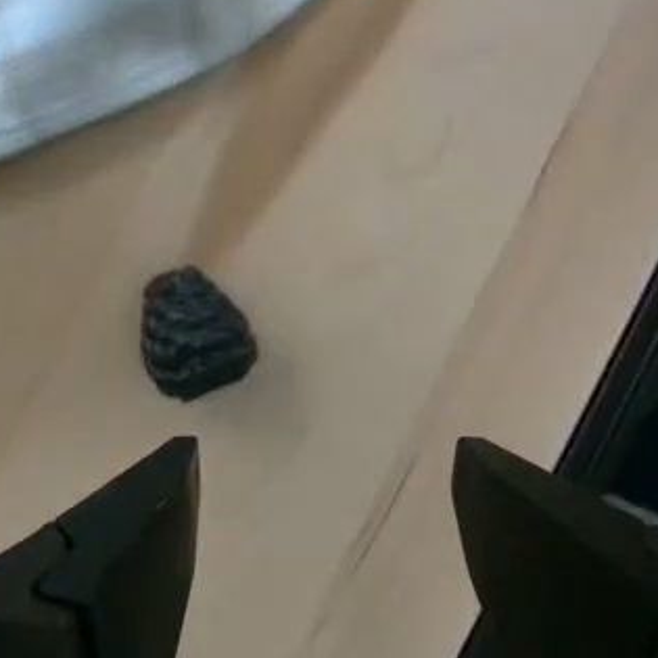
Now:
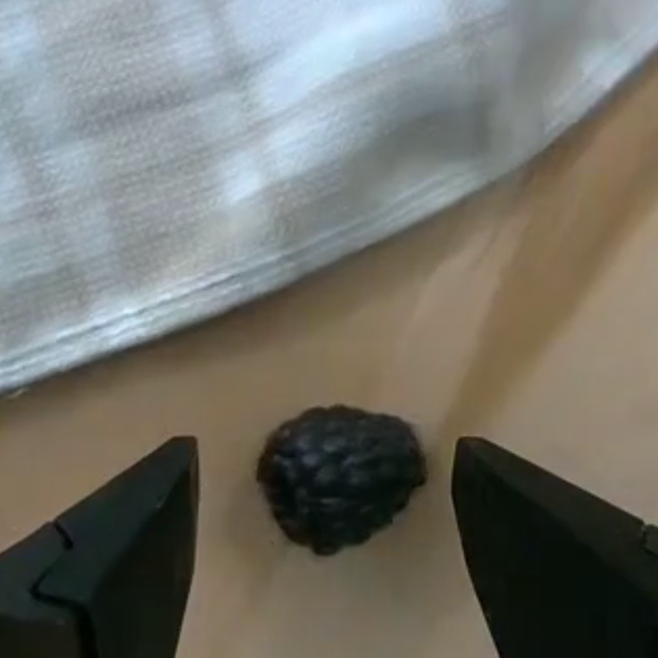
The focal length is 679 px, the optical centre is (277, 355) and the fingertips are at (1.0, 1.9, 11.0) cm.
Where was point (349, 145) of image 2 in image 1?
[77, 24]
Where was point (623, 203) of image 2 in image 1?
[324, 93]
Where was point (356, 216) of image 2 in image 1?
[89, 89]
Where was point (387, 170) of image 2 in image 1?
[114, 49]
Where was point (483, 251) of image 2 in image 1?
[207, 127]
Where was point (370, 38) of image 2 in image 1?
out of view
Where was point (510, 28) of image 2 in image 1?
out of view
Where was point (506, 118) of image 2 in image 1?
[215, 10]
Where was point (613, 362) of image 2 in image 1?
[316, 224]
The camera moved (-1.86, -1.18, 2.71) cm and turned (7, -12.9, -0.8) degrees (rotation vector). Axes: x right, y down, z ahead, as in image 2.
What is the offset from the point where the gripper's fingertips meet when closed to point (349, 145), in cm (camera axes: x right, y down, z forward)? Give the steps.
Match in image 1: (77, 24)
Lens distortion: small
Without the rotation = (77, 24) rotated by (-7, 12.9, 0.8) degrees = (245, 130)
Shift in x = 245 − 349 = -104 px
Pixels from centre = 245 − 277 = -32 px
Depth = (focal length × move right − pixels from centre × move ahead) / shift = (679 × (-1.86) − (-32) × 2.71) / (-104) = (-1262.94 − (-86.72)) / (-104) = -1176.22 / (-104) = 11.3 cm
Right of the camera = (x − centre x) × depth / focal length = (349 − 277) × 11.3 / 679 = 1.2 cm
Down from the camera = (y − centre y) × depth / focal length = (145 − 355) × 11.3 / 679 = -3.5 cm
From the fingertips = (right, down, depth) − fingertips = (1.2, -3.5, 11.3) − (1.0, 1.9, 11.0) = (0.2, -5.4, 0.3) cm
Between the fingers? no
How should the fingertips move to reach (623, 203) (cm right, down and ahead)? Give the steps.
Match in image 1: (324, 93)
Lens distortion: small
Without the rotation = (324, 93) rotated by (-7, 12.9, 0.8) degrees = (481, 178)
Shift in x = 481 − 623 = -142 px
Pixels from centre = 481 − 277 = 204 px
Depth = (focal length × move right − pixels from centre × move ahead) / shift = (679 × (-1.86) − 204 × 2.71) / (-142) = (-1262.94 − 552.84) / (-142) = -1815.78 / (-142) = 12.8 cm
Right of the camera = (x − centre x) × depth / focal length = (623 − 277) × 12.8 / 679 = 6.5 cm
Down from the camera = (y − centre y) × depth / focal length = (203 − 355) × 12.8 / 679 = -2.9 cm
From the fingertips = (right, down, depth) − fingertips = (6.5, -2.9, 12.8) − (1.0, 1.9, 11.0) = (5.5, -4.8, 1.8) cm
Between the fingers? no
